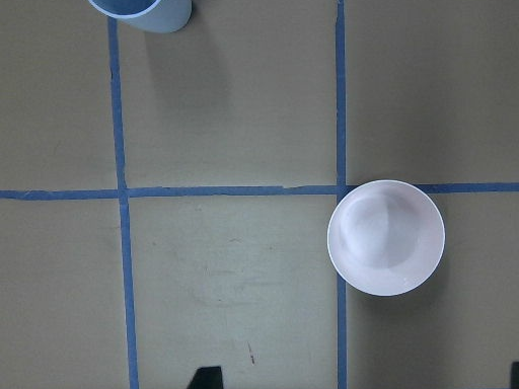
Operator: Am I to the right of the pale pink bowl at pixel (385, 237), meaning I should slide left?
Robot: no
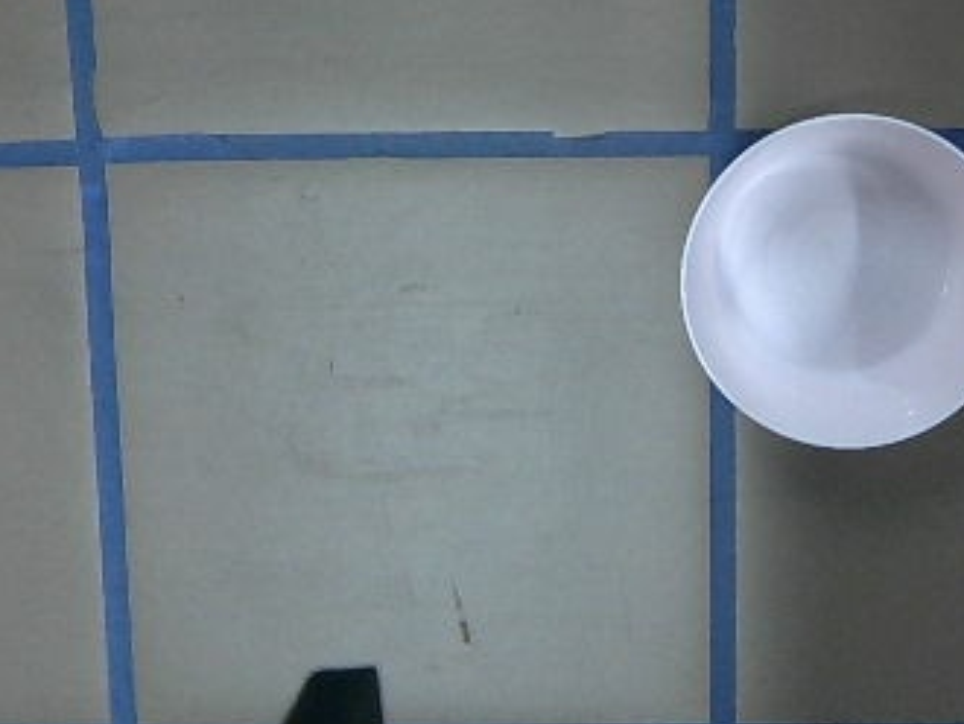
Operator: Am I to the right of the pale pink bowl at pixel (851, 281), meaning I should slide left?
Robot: no
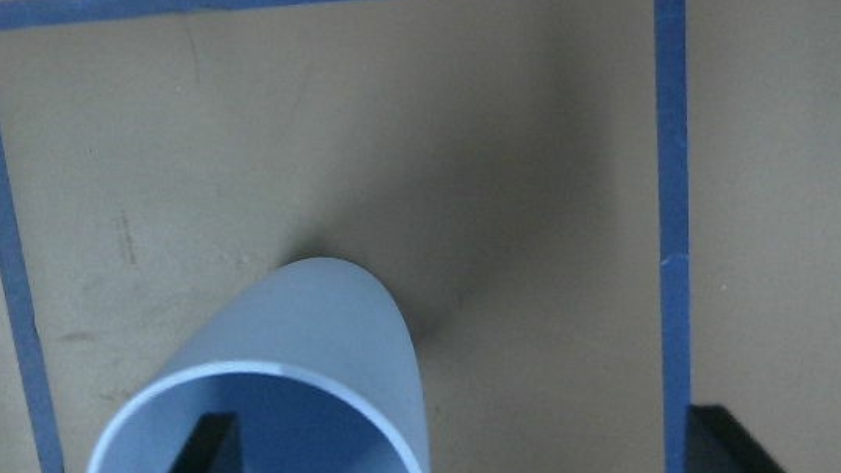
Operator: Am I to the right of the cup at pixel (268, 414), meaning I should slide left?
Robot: yes
